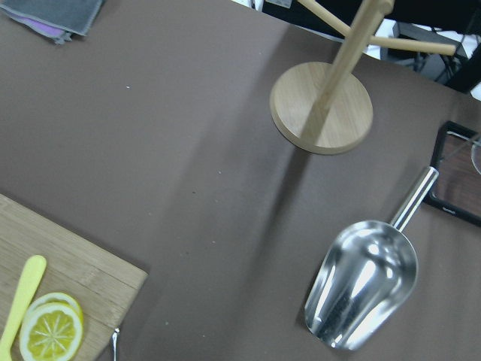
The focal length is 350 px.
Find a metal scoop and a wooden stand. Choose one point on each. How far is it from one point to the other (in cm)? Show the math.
Metal scoop: at (361, 289), depth ≈ 39.0 cm
Wooden stand: at (321, 109), depth ≈ 49.2 cm
Gap in the image plane ≈ 22.4 cm
Depth gap = 49.2 - 39.0 = 10.2 cm
Total distance = √(gap in the image plane² + depth gap²) = √(22.4² + 10.2²) = 24.6 cm
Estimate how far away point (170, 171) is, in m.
0.45
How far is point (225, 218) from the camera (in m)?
0.43
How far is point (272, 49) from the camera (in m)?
0.54
